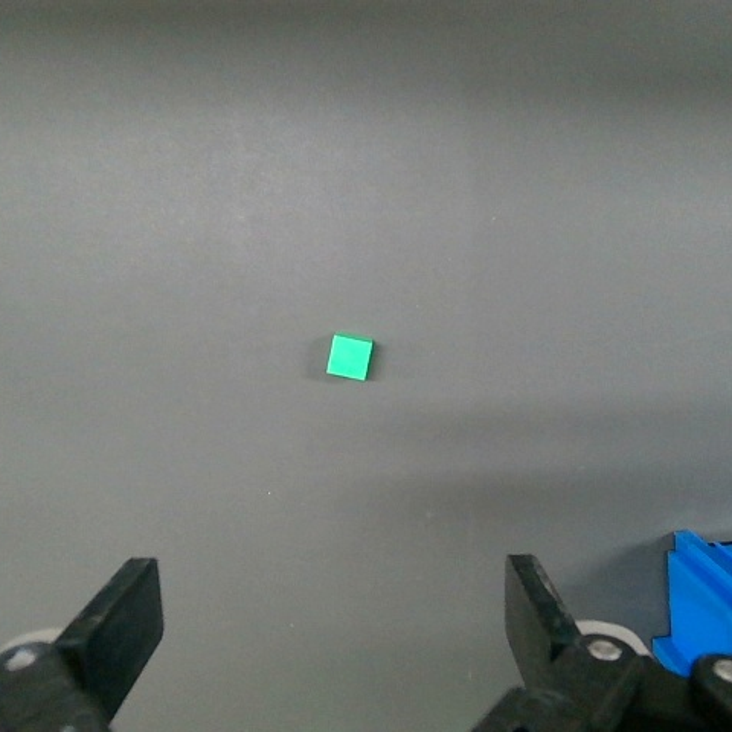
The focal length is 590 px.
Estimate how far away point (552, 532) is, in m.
0.594
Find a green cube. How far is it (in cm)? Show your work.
Position in the image: (349, 357)
Edges: (328, 353), (373, 361)
Size in pixels = √((373 - 328)² + (361 - 353)²) = 46 px
Actual size ≈ 4.3 cm
Distance from the camera = focal length · actual size / size in pixels = 590 · 4.3 / 46 = 55.2 cm
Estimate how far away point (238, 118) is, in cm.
53.4
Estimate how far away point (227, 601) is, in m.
0.603
